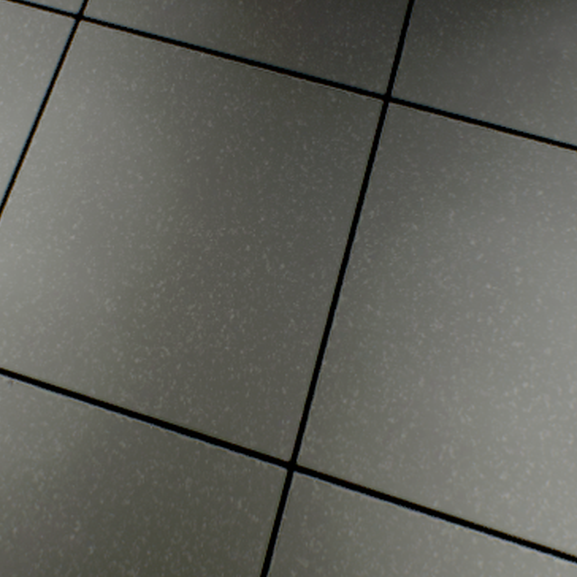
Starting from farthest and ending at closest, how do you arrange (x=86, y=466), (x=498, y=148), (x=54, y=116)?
(x=498, y=148)
(x=54, y=116)
(x=86, y=466)

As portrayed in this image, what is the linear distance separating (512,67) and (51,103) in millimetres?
1305

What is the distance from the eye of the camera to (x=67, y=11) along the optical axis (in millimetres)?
1343

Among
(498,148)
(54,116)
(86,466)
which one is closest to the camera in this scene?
(86,466)

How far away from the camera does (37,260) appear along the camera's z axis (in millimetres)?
1263

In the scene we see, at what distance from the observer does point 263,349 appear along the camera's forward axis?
131 cm

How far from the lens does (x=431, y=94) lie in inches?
56.3

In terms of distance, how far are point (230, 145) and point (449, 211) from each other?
611 mm

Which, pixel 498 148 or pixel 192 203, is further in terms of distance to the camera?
pixel 498 148

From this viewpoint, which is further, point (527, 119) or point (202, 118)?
point (527, 119)

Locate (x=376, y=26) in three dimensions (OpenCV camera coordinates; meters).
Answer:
(0.25, -0.76, 1.44)

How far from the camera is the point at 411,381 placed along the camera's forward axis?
1339 mm

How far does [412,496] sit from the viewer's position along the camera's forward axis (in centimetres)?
131

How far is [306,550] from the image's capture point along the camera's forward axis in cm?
127

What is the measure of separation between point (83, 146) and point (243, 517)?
1033 millimetres

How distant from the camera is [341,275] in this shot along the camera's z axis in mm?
1348

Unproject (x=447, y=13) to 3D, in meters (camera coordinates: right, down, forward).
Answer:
(0.46, -0.80, 1.46)

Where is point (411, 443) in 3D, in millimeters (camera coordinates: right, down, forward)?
(286, 365, 1323)

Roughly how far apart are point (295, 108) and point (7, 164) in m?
0.81

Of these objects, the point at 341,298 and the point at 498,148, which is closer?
the point at 341,298

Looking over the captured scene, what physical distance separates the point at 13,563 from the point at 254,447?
0.62 meters

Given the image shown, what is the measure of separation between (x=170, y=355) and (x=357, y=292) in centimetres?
50

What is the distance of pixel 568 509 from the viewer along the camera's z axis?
4.42 feet
